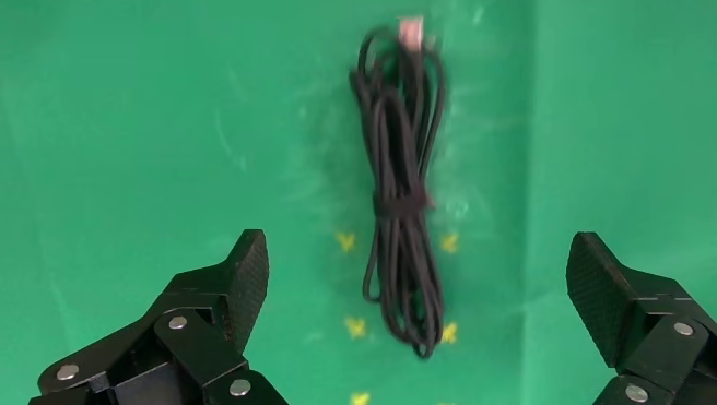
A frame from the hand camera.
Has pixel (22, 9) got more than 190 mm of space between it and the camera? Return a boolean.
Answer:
true
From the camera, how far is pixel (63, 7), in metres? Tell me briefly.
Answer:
Pixel (63, 7) sits 0.295 m from the camera.
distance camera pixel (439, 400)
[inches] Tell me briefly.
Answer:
Pixel (439, 400) appears at a camera distance of 12.3 in.
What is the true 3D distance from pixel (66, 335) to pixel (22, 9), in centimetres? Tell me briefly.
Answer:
Measured point to point, pixel (66, 335) and pixel (22, 9) are 22.0 cm apart.
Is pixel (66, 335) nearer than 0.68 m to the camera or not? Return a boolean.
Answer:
true
